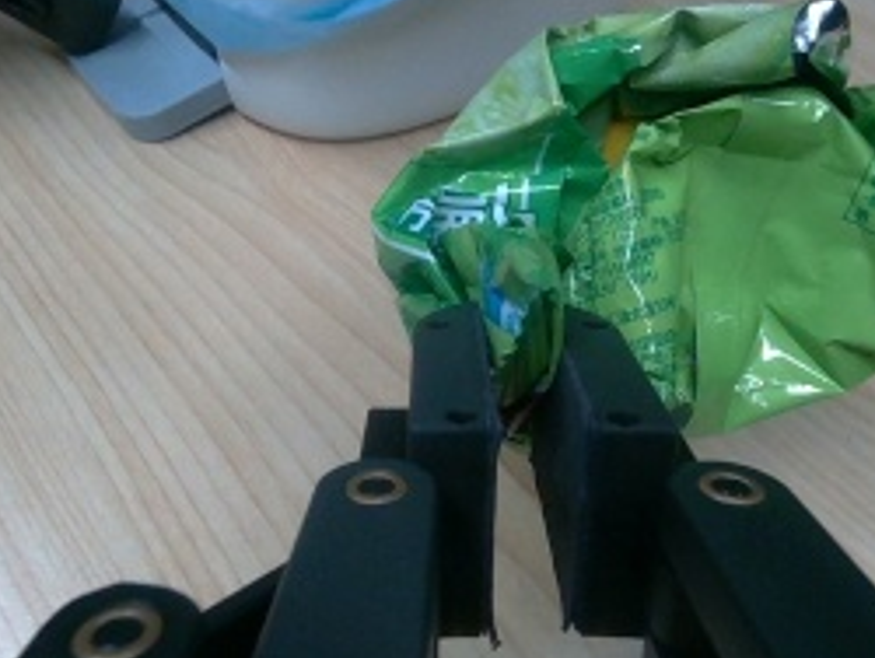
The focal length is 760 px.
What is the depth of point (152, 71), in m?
0.255
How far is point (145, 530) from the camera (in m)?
0.173
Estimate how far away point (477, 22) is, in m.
0.229
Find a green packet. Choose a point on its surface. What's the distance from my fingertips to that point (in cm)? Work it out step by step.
Where the fingertips would meet: pixel (493, 379), depth ≈ 11.2 cm
Green packet: pixel (792, 218), depth ≈ 12.2 cm
Ahead = object depth − fingertip depth = 12.2 − 11.2 = 1.0 cm
Right of the fingertips ≈ 4.9 cm
Down from the fingertips ≈ -2.5 cm
Total distance = √(ahead² + right² + down²) = √(1.0² + 4.9² + (-2.5)²) = 5.6 cm
